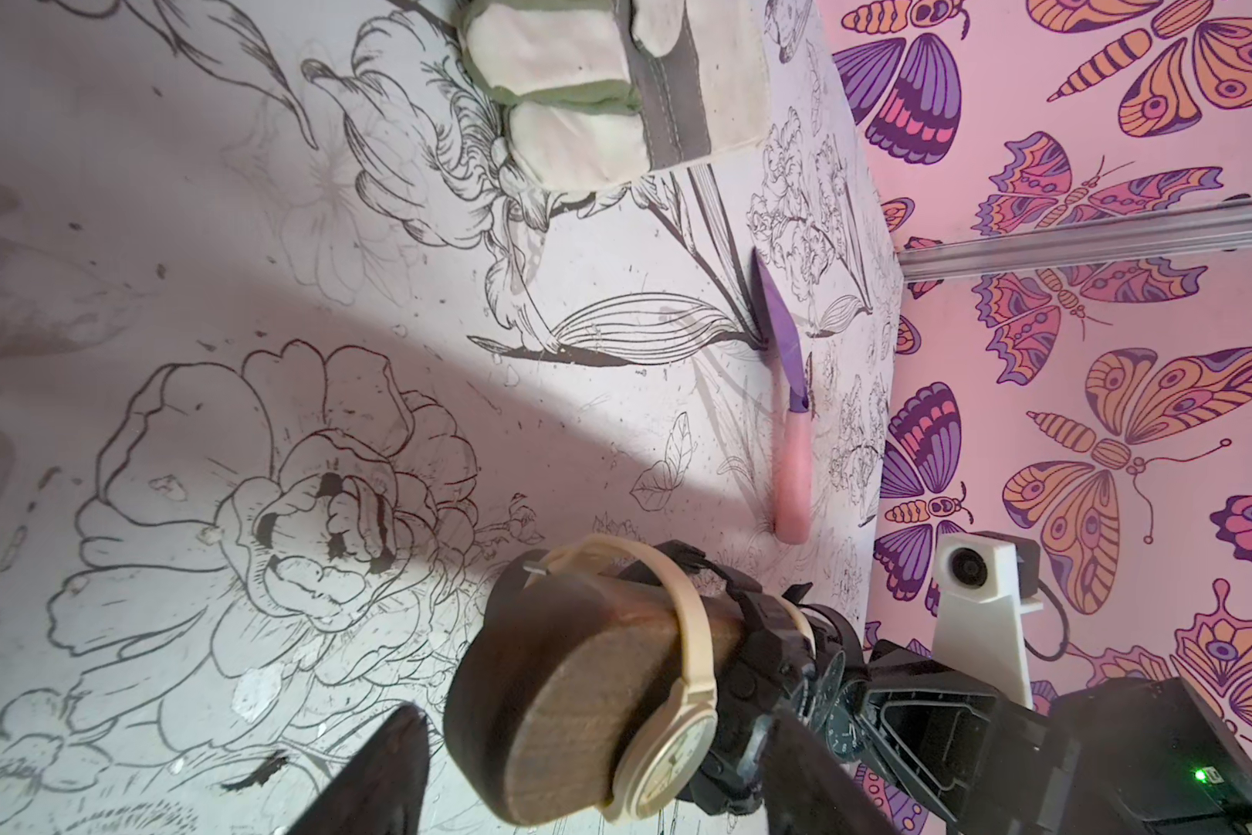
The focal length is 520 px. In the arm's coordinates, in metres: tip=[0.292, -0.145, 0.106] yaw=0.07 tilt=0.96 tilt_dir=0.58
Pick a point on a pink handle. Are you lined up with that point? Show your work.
Pink handle: at (795, 463)
Going straight down, the gripper lands at: (550, 712)
Offset right in the image ≈ 0.328 m
Offset up in the image ≈ 0.018 m
Image right, in the arm's axes = (cos(yaw), sin(yaw)) = (cos(0.07), sin(0.07)) = (0.998, 0.070)
Image up, in the arm's axes = (-sin(yaw), cos(yaw)) = (-0.070, 0.998)
Move = offset right × image right + offset up × image up = 0.328 × (0.998, 0.070) + 0.018 × (-0.070, 0.998) = (0.326, 0.041) m
New position = tip + move = (0.292, -0.145) + (0.326, 0.041) = (0.618, -0.104) m
Distance to move = √(0.326² + 0.041²) = 0.329 m
Lined up (within 0.02 m)? 0.329 ≥ 0.02, so no
